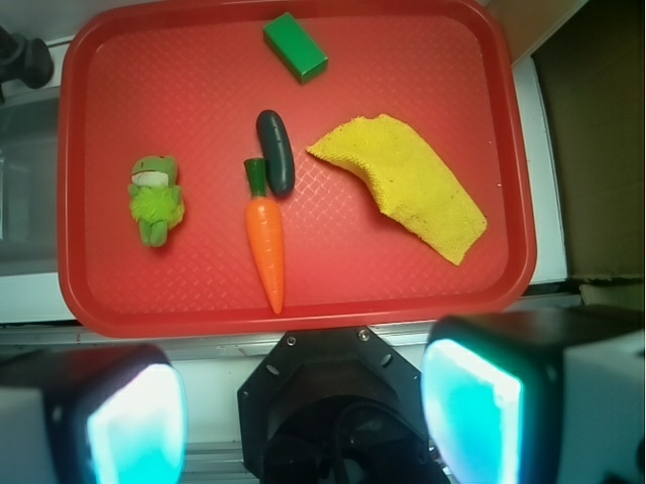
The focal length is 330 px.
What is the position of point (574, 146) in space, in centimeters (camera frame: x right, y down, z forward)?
(24.2, -9.0, 28.1)

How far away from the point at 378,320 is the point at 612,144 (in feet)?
0.776

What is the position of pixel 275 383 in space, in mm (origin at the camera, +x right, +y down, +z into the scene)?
(-25, 106, 256)

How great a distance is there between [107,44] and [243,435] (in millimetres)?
364

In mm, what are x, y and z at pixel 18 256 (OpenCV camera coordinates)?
(-262, 9, 282)

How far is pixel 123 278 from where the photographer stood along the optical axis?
27.8cm

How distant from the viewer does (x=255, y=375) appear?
261 mm

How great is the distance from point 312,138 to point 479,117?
156 mm

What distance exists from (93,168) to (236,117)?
5.27 inches

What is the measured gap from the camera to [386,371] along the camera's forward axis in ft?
0.846

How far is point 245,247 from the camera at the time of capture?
0.282 m

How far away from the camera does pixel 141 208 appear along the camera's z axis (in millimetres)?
251

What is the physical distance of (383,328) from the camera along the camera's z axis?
0.282 metres

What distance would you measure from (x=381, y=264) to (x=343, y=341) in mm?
72

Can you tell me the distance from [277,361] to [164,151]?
0.202 meters

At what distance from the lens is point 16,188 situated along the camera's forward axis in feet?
0.941

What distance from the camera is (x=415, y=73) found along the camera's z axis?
297mm

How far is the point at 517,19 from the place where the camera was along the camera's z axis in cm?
27.2
